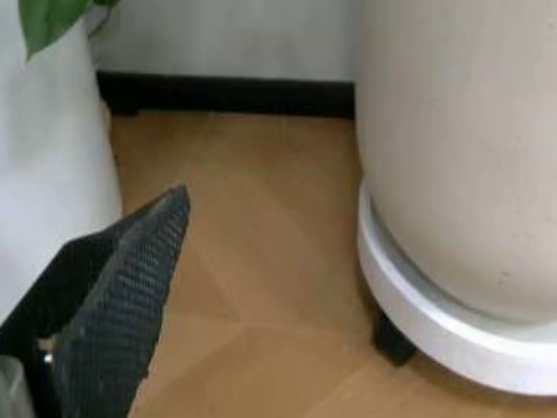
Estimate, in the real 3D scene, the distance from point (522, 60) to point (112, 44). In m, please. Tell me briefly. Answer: I get 0.907 meters.
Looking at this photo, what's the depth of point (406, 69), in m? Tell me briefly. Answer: The depth is 0.414 meters.
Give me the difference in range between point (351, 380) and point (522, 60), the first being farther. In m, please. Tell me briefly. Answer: Point (351, 380) is farther by 0.259 meters.
